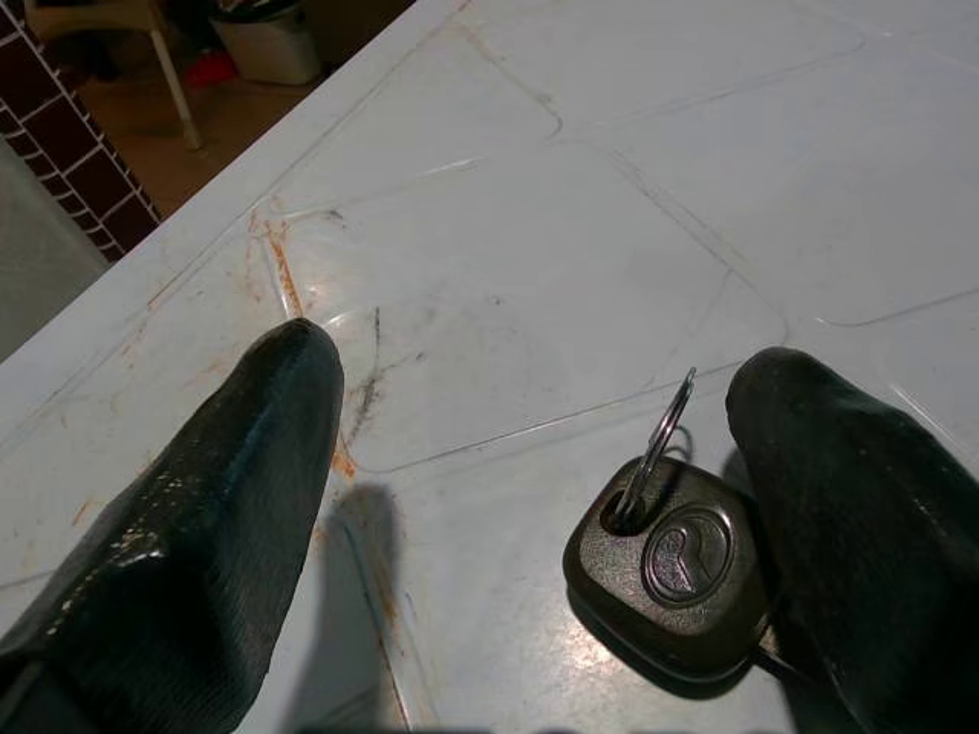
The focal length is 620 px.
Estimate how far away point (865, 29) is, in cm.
21.5
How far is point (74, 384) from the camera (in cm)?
15.8
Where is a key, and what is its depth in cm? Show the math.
Location: (661, 557)
Endpoints: (612, 477), (767, 591)
Apparent span = √((767 − 612)² + (591 − 477)²) = 192 px
True span ≈ 3.0 cm
Distance from the camera = focal length × true span / apparent span = 620 × 3.0 / 192 = 9.7 cm
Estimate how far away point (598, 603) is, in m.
0.10
